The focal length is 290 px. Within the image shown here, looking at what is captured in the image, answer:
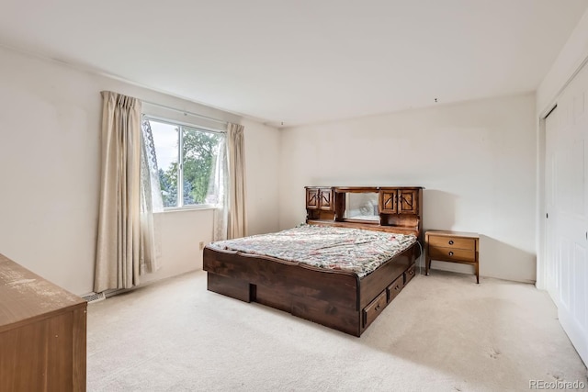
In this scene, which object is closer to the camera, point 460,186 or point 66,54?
point 66,54

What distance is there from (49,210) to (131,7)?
202 cm

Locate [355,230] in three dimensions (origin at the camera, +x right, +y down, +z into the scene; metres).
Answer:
(0.89, 0.51, 4.21)

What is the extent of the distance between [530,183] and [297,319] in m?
3.26

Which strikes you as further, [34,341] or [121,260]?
[121,260]

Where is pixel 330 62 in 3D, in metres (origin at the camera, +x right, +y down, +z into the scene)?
(0.34, -1.24, 2.68)

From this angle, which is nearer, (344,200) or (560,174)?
(560,174)

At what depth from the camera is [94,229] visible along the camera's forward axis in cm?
302

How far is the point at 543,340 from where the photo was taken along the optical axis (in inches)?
85.8

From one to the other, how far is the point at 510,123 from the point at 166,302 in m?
4.51

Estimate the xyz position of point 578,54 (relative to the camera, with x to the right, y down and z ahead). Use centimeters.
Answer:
(201, -100, 204)

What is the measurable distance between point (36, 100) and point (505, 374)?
425 cm

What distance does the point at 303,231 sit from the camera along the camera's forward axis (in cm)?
426

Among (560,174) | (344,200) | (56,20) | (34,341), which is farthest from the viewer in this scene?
(344,200)

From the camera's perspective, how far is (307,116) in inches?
182

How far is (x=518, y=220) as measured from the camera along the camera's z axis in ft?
11.7

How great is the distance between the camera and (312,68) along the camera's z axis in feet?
9.20

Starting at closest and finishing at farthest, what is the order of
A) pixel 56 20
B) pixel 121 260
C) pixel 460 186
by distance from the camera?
1. pixel 56 20
2. pixel 121 260
3. pixel 460 186

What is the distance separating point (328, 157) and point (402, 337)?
332cm

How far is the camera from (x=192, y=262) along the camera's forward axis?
4039 millimetres

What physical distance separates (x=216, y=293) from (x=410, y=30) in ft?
9.96

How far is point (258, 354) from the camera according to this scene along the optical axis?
6.60ft

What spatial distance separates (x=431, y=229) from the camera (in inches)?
161
